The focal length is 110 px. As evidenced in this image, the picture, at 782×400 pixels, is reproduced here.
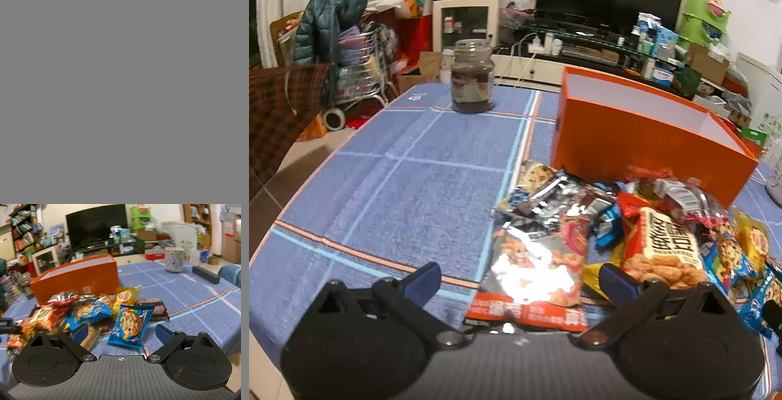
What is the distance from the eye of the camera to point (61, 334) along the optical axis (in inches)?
3.10

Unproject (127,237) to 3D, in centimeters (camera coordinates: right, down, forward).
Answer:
(7.1, -91.3, 152.0)

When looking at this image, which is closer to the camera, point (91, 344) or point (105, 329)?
point (91, 344)

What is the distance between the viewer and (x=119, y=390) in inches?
1.37

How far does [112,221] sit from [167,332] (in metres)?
1.922

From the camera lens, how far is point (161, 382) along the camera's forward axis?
0.038 metres

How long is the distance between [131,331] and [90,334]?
0.244ft

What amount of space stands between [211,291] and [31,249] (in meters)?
2.400

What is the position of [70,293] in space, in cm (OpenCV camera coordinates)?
(-11.6, -1.0, 23.1)

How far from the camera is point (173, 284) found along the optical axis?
37.4 centimetres

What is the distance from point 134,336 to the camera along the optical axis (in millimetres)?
177

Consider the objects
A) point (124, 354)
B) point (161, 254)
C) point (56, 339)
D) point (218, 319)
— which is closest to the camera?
point (56, 339)

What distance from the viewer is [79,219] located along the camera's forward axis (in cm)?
140.3

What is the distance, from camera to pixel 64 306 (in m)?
0.232

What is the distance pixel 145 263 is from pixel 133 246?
1.096m

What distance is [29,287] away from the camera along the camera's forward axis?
40.4 cm

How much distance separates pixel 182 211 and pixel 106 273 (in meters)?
2.782

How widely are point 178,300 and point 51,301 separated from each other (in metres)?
0.323

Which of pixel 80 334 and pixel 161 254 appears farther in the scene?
pixel 161 254

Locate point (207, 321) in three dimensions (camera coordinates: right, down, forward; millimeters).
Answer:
(195, 53, 204)

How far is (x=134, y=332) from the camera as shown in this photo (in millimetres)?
179

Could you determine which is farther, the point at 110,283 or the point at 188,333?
the point at 110,283

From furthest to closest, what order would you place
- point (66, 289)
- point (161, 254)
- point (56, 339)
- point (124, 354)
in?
point (161, 254), point (66, 289), point (124, 354), point (56, 339)
